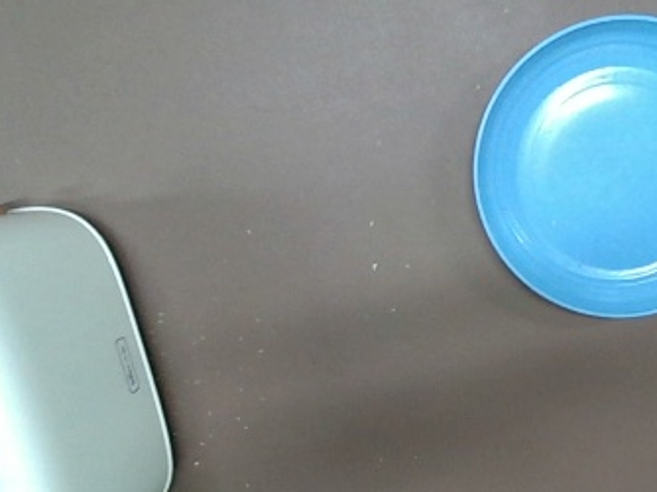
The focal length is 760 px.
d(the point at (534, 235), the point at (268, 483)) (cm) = 26.6
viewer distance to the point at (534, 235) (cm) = 50.6
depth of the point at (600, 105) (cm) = 48.8
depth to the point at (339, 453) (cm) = 55.9
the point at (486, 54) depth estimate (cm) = 50.6
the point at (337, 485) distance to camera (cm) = 56.3
